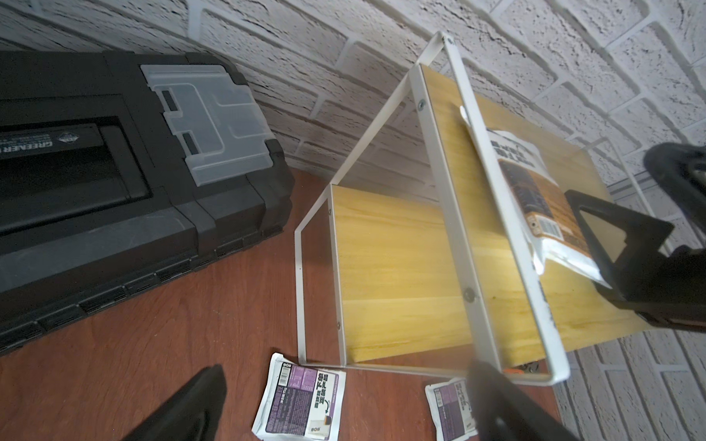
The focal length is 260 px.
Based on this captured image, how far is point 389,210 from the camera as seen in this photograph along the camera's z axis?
14.44 inches

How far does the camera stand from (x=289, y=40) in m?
0.330

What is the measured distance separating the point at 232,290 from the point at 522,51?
0.509 meters

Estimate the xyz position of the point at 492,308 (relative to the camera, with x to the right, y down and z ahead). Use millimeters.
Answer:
(74, 44, 139)

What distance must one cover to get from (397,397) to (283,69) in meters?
0.517

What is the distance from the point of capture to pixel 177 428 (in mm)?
66

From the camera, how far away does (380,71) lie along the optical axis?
14.57 inches

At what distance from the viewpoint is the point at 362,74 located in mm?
372

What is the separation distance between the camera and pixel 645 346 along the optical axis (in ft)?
1.848

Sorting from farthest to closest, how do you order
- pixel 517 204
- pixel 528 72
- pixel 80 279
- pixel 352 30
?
pixel 528 72 → pixel 352 30 → pixel 80 279 → pixel 517 204

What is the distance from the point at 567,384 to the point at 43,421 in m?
0.970

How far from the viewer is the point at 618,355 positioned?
23.49 inches

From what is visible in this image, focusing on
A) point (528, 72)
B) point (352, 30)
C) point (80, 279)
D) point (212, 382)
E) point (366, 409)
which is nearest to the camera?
point (212, 382)

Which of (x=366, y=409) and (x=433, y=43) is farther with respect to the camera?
(x=366, y=409)

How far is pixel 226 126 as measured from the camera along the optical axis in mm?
276

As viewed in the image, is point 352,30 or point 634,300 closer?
point 634,300

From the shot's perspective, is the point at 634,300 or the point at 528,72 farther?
the point at 528,72

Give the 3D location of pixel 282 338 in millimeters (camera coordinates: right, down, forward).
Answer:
(-107, 168, 394)

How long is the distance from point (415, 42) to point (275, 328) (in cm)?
42.0

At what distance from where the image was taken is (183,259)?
0.890 ft

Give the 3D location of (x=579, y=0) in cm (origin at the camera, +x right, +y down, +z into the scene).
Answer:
(25.7, -23.3, 30.5)

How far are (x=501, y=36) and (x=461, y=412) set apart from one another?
1.900 ft

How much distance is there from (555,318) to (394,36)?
32.8 centimetres
